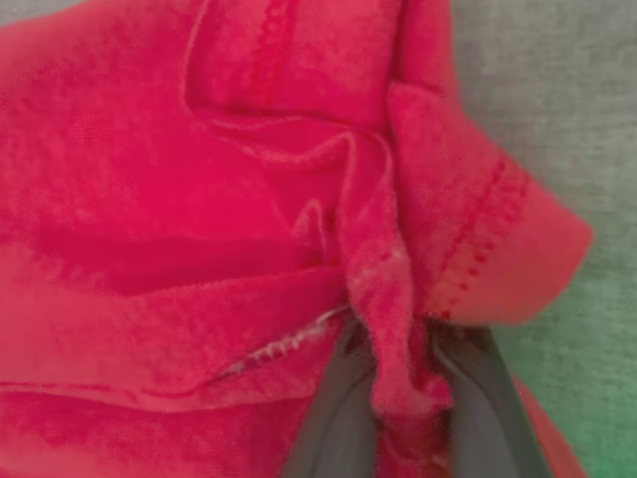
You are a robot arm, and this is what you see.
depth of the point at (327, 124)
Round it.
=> The depth is 9 centimetres.
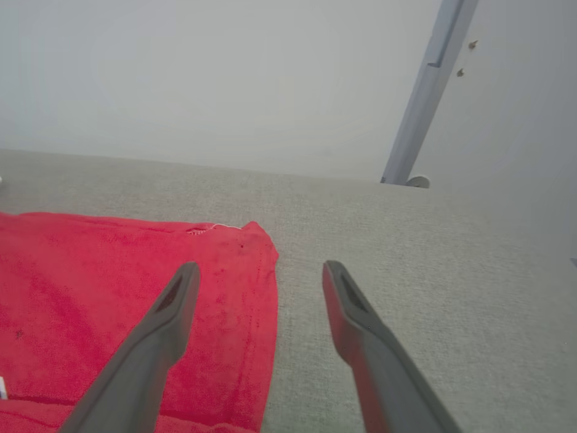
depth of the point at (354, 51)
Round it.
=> The depth is 45 centimetres.
